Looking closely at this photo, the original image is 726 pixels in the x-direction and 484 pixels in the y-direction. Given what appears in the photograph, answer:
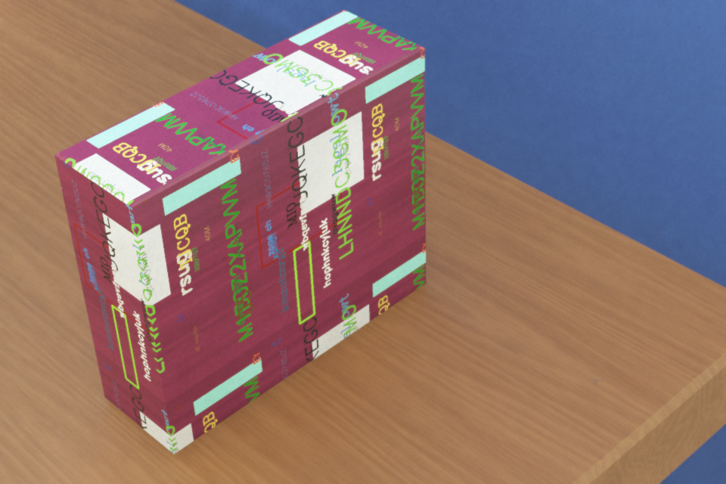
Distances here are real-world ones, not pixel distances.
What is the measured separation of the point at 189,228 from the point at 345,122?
4.8cm

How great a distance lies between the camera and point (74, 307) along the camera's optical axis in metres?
0.38

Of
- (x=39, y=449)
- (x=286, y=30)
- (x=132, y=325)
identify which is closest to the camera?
(x=132, y=325)

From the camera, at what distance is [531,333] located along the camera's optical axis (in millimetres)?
367

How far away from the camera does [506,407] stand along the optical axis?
1.134ft

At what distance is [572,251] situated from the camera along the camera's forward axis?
394 mm

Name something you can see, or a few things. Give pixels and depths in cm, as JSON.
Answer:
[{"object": "box", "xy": [250, 222], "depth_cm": 31.9}]

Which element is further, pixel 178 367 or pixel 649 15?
pixel 649 15

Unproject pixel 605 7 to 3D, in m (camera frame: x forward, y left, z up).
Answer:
(0.444, -0.078, 0.076)

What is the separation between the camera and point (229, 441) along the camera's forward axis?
1.114ft

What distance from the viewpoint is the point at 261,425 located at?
13.52 inches

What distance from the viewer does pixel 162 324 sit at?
12.29 inches

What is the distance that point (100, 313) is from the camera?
0.33 metres

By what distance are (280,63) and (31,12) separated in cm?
21.7

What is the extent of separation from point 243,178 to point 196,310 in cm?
3.3

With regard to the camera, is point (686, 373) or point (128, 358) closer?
point (128, 358)

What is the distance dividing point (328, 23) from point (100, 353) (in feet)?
0.33

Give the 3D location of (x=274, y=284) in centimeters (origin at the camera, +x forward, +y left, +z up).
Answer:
(33.5, 2.2, -1.0)
